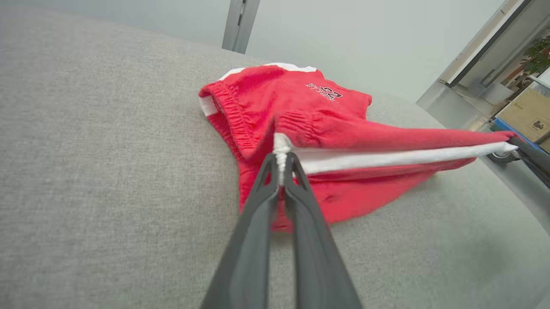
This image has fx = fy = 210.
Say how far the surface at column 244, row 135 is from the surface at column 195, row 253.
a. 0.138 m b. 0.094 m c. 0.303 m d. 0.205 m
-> b.
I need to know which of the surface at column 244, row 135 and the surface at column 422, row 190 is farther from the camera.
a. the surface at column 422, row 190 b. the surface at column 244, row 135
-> a.
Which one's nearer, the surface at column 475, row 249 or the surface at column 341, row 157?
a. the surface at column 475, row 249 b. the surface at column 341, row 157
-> b.
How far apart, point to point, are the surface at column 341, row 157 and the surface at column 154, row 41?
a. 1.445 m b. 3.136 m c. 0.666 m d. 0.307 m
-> d.
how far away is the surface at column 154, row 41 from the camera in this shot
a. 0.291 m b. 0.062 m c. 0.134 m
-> a.
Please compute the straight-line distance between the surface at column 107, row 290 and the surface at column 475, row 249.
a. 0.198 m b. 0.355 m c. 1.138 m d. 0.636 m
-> b.
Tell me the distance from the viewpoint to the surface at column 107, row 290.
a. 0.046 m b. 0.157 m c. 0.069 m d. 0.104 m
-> d.
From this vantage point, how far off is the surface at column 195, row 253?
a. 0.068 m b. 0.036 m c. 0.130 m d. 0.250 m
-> c.
